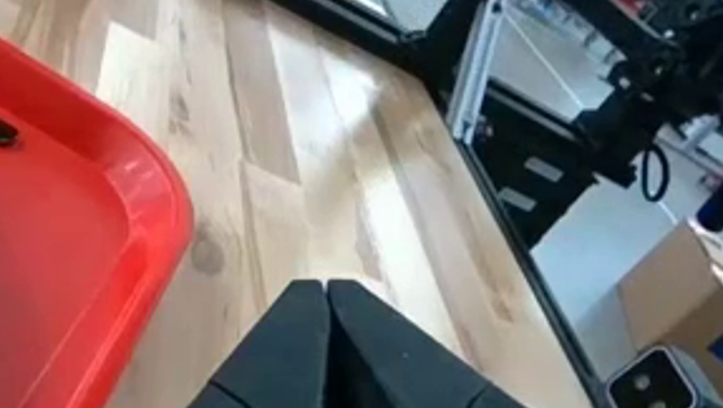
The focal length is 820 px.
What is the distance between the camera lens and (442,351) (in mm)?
84

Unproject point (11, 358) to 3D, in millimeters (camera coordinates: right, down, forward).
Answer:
(-115, 51, 258)

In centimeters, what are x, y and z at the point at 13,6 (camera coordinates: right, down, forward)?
(-20.1, -11.4, 44.6)

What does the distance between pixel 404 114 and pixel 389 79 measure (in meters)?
0.066

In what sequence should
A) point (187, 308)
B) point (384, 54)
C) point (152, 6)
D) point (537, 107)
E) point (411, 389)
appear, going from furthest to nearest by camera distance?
point (537, 107)
point (384, 54)
point (152, 6)
point (187, 308)
point (411, 389)

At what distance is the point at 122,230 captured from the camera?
34.7 centimetres

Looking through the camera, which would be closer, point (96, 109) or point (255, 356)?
point (255, 356)

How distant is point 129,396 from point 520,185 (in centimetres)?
65.1

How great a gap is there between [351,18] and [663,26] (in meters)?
0.295

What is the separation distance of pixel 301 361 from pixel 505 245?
528mm

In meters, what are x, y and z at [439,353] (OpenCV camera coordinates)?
(0.007, 0.015, 0.084)

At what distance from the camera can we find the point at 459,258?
1.748ft

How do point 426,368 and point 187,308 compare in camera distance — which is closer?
point 426,368

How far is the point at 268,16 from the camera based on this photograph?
689 mm

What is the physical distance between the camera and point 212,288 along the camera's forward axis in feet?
1.166

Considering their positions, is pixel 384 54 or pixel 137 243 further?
pixel 384 54

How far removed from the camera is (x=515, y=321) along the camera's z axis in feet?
1.677

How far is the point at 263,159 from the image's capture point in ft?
1.575

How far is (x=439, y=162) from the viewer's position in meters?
0.652

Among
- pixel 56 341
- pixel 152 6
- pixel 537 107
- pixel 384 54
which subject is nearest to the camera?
pixel 56 341

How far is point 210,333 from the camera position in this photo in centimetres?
33.3

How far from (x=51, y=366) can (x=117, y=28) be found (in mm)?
294
